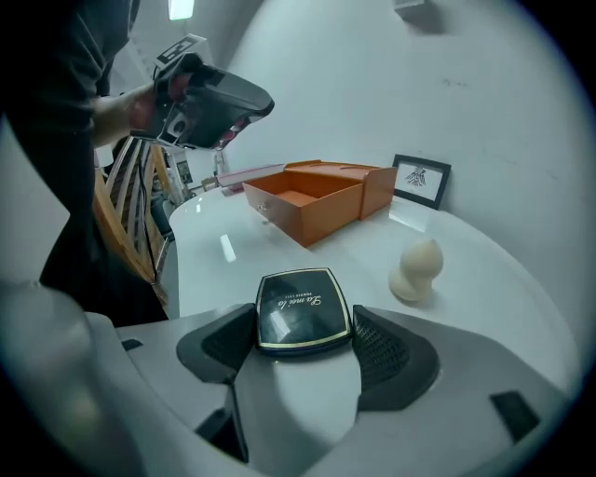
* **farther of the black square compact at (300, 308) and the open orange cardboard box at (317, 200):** The open orange cardboard box
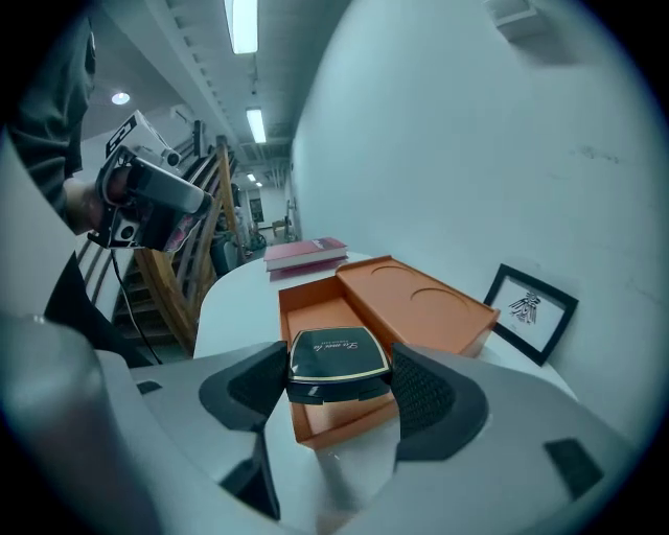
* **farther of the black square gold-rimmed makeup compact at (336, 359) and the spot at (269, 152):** The spot at (269, 152)
